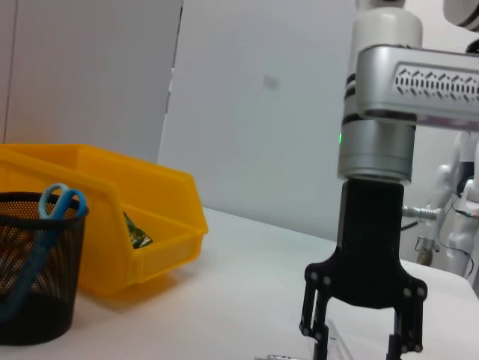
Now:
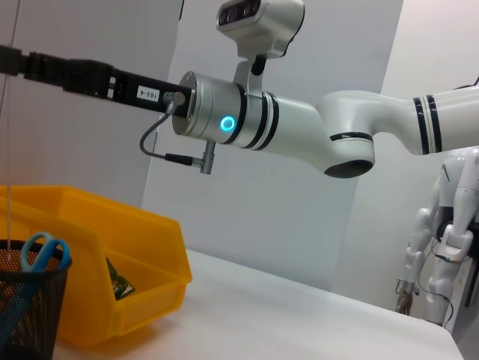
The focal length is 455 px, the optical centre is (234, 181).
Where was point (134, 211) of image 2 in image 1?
[148, 166]
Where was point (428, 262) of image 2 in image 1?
[448, 218]
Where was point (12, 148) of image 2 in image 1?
[25, 106]
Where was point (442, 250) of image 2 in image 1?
[463, 206]
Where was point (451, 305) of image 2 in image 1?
[471, 260]
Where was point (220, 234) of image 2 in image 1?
[236, 191]
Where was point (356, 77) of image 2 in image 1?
hidden
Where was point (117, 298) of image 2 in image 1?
[134, 248]
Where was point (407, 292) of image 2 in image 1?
[427, 249]
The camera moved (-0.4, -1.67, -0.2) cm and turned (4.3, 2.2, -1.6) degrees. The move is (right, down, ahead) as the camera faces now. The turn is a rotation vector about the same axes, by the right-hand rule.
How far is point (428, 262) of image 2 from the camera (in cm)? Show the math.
In image 1: (448, 218)
Lens distortion: small
With the camera's turn undone = (448, 218) rotated by (-4.3, -2.2, 1.6) degrees = (427, 257)
Parallax in y = 257 - 262 = -5 px, too small to triangulate
Estimated depth: about 221.6 cm
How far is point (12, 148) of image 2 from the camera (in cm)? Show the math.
In image 1: (25, 106)
Lens distortion: small
With the camera's turn undone = (25, 106) rotated by (-4.3, -2.2, 1.6) degrees = (7, 134)
Parallax in y = 134 - 148 = -14 px
Pixels from centre = 134 - 181 = -47 px
Depth = (focal length * move down - pixels from centre * move ahead) / parallax = (455 * (-1.67) - (-47) * (-0.2)) / (-14) = (-759.85 - 9.4) / (-14) = -769.25 / (-14) = 54.9 cm
